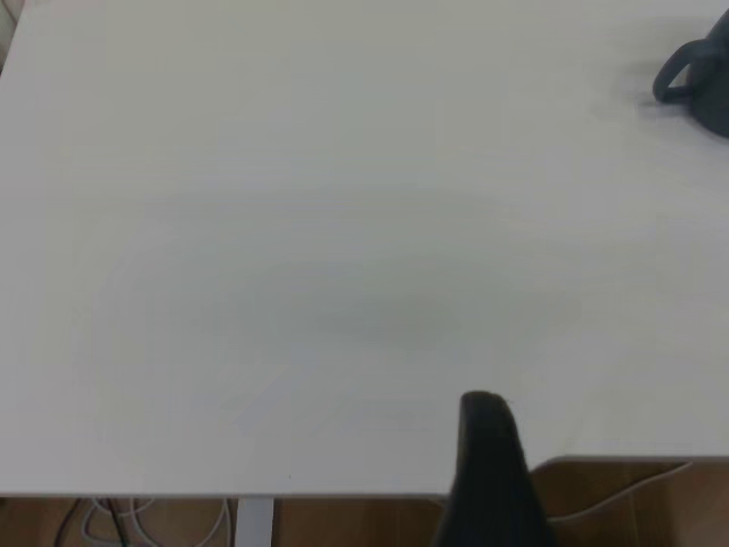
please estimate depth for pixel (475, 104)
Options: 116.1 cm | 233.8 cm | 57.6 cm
57.6 cm
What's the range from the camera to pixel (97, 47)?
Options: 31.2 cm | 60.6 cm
60.6 cm
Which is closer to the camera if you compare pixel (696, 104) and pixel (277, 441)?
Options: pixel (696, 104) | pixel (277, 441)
pixel (277, 441)
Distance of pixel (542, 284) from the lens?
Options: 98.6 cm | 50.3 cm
50.3 cm
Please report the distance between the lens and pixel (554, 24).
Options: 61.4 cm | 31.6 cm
61.4 cm
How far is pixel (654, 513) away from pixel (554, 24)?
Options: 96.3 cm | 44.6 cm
96.3 cm
